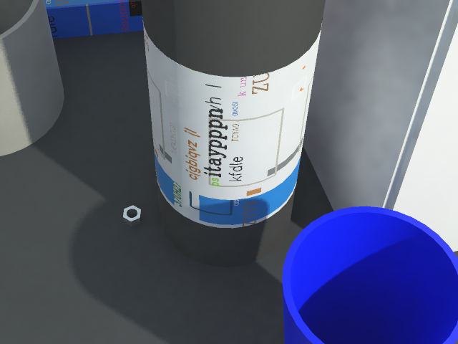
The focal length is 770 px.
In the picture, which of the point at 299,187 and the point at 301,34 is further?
the point at 299,187

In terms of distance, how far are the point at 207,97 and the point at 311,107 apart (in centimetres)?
14.1

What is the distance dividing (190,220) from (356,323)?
97 mm

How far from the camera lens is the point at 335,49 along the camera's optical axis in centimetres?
38.7

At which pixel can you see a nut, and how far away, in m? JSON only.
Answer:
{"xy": [130, 211], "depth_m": 0.441}

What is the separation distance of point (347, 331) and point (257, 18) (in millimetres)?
177

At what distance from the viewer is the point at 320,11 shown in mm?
305

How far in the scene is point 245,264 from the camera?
16.71 inches

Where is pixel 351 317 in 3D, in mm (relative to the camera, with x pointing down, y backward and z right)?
(70, -374, 60)

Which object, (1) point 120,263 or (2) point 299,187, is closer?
(1) point 120,263

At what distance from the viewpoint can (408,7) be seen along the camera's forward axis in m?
0.303

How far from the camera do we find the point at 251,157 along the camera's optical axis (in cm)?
34.7

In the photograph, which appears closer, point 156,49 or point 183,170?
point 156,49

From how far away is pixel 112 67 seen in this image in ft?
1.682

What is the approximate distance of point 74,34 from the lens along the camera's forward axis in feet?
1.724

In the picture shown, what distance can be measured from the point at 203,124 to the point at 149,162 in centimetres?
14.2

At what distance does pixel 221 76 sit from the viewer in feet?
0.997

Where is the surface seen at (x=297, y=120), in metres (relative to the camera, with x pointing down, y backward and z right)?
(-0.023, -0.348, 0.031)
